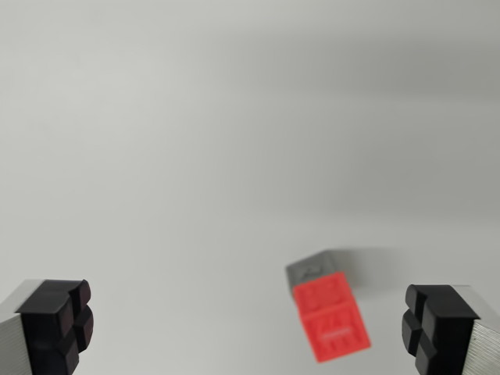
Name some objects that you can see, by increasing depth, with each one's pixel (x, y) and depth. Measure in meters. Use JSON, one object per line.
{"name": "red block", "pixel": [331, 319], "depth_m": 0.370}
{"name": "gray block", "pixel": [311, 268], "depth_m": 0.450}

